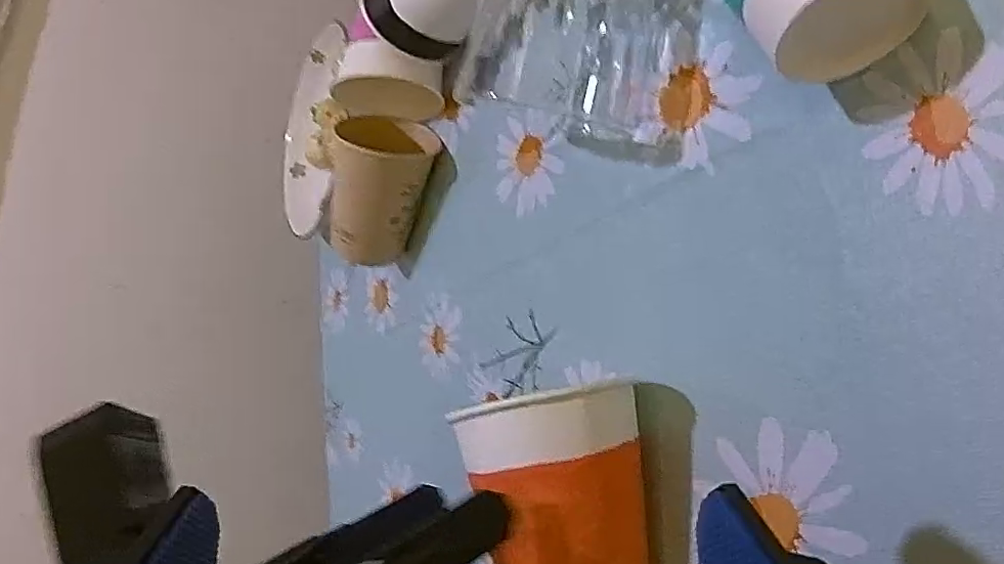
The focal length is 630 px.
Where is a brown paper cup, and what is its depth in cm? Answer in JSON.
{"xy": [384, 156], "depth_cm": 36.4}
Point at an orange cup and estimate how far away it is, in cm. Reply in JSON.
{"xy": [560, 451], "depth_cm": 20.2}
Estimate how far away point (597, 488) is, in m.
0.202
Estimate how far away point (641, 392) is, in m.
0.239
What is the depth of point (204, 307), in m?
0.821
